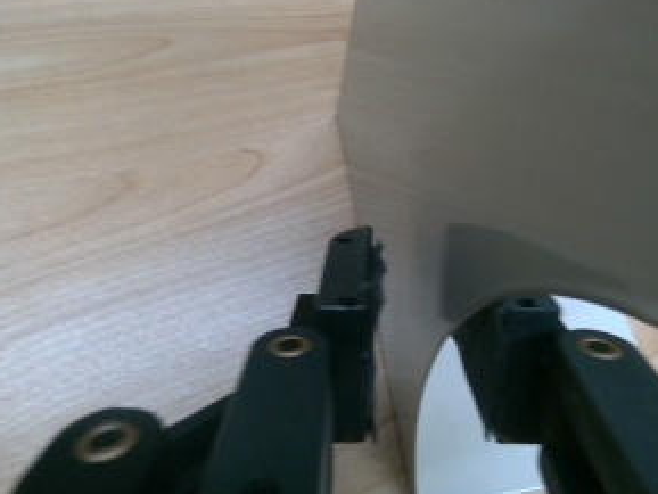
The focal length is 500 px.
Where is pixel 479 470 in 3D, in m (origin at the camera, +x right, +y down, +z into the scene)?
(0.035, 0.051, 0.111)

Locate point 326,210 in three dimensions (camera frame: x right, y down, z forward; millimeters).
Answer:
(-1, -12, 165)

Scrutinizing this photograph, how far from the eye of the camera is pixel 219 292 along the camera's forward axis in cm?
14.7

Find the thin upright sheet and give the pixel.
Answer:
[613, 140]

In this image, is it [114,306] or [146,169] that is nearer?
[114,306]

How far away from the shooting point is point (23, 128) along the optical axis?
0.166 m

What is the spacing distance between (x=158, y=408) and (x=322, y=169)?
3.57 inches

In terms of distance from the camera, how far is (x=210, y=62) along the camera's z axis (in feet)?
0.628

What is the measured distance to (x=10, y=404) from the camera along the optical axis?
0.415 feet

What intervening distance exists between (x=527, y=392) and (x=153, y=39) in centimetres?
18.3

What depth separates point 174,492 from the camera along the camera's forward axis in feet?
0.204

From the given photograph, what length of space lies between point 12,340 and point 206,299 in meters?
0.049

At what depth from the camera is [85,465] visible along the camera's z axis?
56 millimetres

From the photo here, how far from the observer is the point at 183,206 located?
0.159 m

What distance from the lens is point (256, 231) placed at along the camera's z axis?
0.520 ft

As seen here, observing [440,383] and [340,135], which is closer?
[440,383]

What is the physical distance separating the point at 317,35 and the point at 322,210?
0.088 metres
